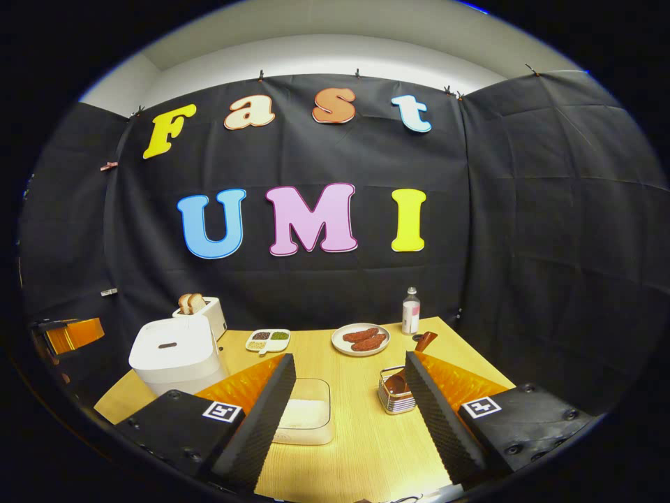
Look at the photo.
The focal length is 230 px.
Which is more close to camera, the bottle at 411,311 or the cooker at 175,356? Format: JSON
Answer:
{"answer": "cooker"}
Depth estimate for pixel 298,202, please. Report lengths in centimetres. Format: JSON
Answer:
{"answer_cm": 87.3}
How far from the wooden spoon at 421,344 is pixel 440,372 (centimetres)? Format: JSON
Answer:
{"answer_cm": 37.0}
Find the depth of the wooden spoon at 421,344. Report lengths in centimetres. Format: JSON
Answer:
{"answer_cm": 41.2}
